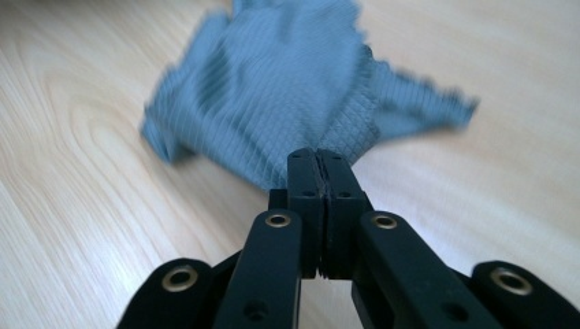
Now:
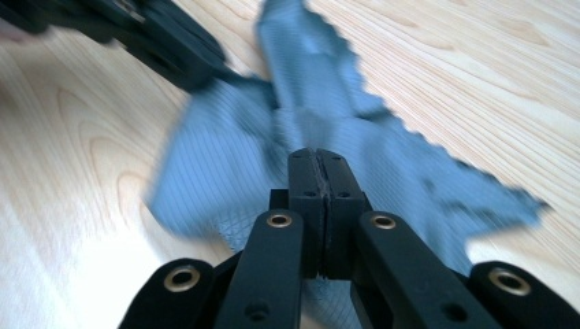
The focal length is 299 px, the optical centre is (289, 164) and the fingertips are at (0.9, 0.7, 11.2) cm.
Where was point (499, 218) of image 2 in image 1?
[430, 118]
